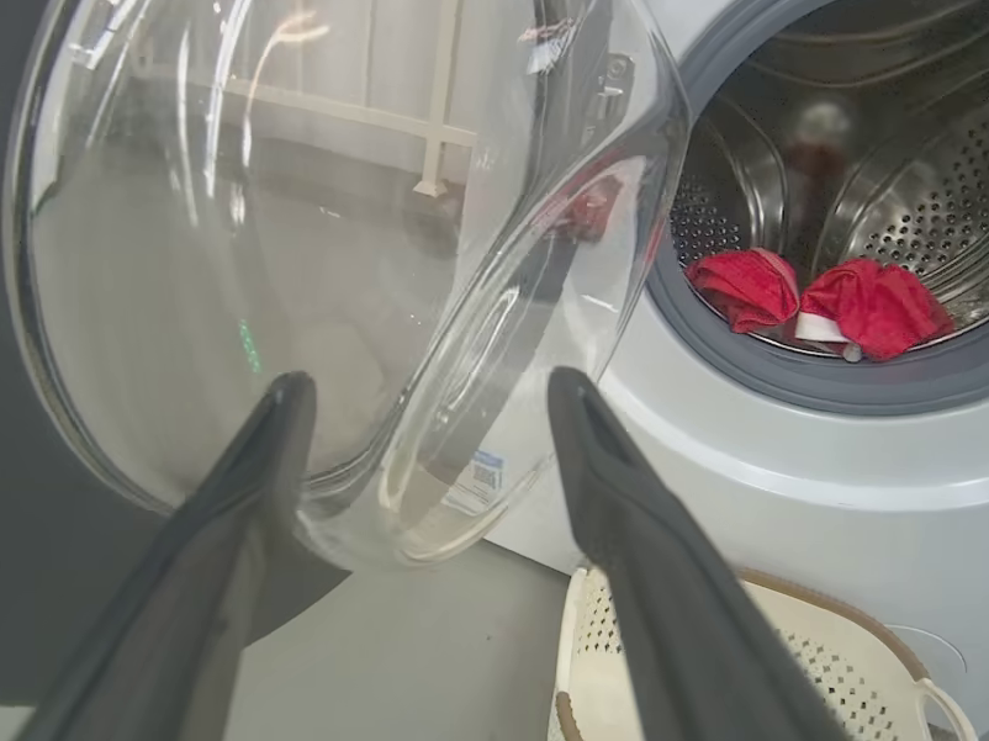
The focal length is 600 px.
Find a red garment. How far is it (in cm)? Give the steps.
Pixel: (869, 295)
Endpoints: (856, 343), (906, 270)
Size in pixels = sqrt((906 - 856)^2 + (343 - 270)^2) = 88 px
True size: about 7.2 cm
Distance from the camera = focal length * true size / size in pixels = 600 * 7.2 / 88 = 49.1 cm
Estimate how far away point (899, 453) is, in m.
0.48
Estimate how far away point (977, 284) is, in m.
0.47
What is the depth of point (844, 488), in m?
0.51
